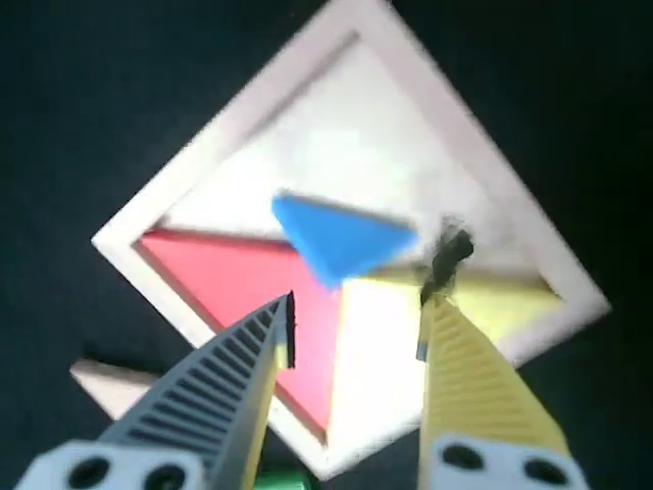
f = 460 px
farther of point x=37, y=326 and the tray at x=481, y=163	point x=37, y=326
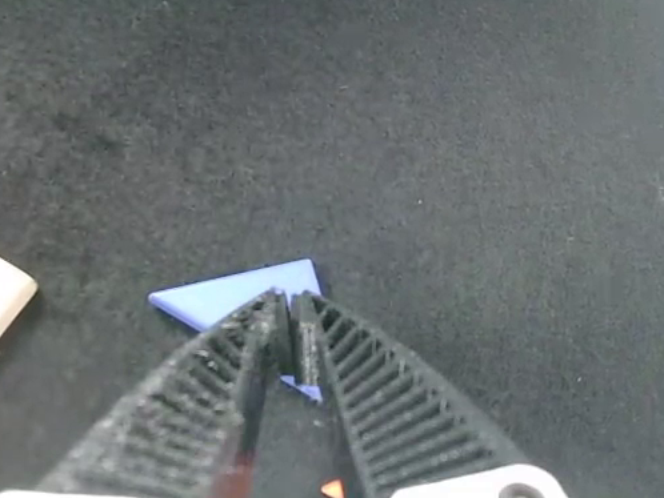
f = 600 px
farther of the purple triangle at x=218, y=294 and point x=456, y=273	point x=456, y=273
